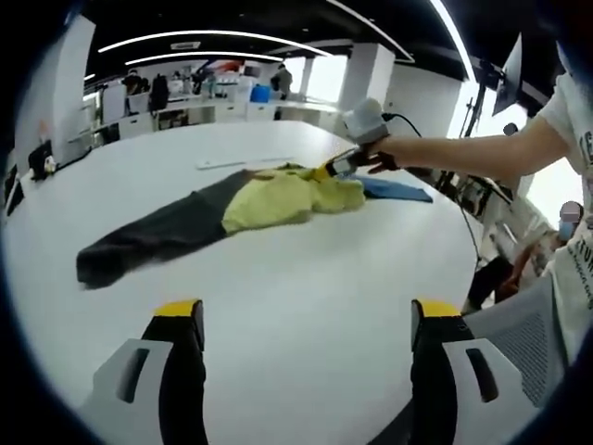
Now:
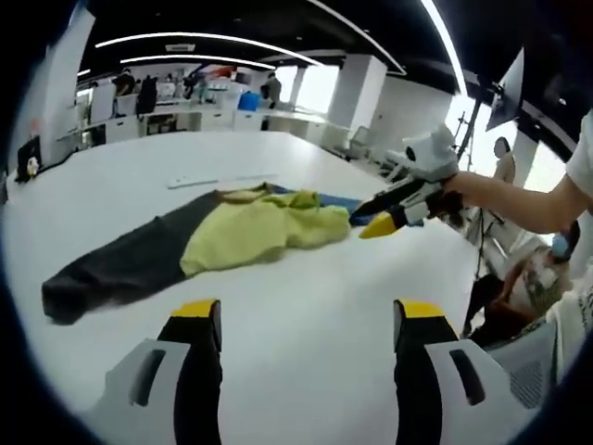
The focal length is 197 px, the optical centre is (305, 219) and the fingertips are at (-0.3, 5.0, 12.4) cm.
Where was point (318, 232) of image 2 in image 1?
[337, 200]
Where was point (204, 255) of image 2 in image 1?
[242, 216]
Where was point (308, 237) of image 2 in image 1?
[329, 205]
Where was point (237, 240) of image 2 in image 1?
[270, 205]
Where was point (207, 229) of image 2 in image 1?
[242, 198]
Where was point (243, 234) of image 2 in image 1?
[274, 200]
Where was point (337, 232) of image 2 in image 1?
[354, 201]
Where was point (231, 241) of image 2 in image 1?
[264, 206]
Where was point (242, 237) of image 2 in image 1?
[274, 203]
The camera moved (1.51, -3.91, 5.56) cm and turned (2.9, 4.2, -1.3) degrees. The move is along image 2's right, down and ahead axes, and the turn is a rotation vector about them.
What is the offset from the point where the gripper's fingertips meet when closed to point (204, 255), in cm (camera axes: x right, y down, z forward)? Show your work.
Same point in image 1: (242, 216)
Lens distortion: too large to triangulate
Depth ≈ 24.1 cm
Right of the camera ≈ -13.8 cm
Down from the camera ≈ 4.9 cm
From the fingertips = (right, down, depth) − fingertips = (-13.8, 4.9, 24.1) − (-0.3, 5.0, 12.4) = (-13.5, -0.1, 11.7) cm
If I closed now, would that point be between the fingertips? no
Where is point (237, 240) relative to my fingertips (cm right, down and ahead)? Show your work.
Same point in image 1: (270, 205)
Lens distortion: small
Without the rotation = (270, 205) rotated by (-2.9, -4.2, 1.3) degrees = (255, 214)
Disparity in y = 214 − 240 = -26 px
Pixels from centre = 214 − 219 = -5 px
Depth = (focal length × move down − pixels from centre × move ahead) ÷ disparity = (197 × (-3.91) − (-5) × 5.56) ÷ (-26) = (-770.27 − (-27.8)) ÷ (-26) = -742.47 ÷ (-26) = 28.6 cm
Right of the camera ≈ -10.2 cm
Down from the camera ≈ 3.2 cm
From the fingertips = (right, down, depth) − fingertips = (-10.2, 3.2, 28.6) − (-0.3, 5.0, 12.4) = (-9.9, -1.8, 16.2) cm
If I closed now, would that point be between the fingertips? no
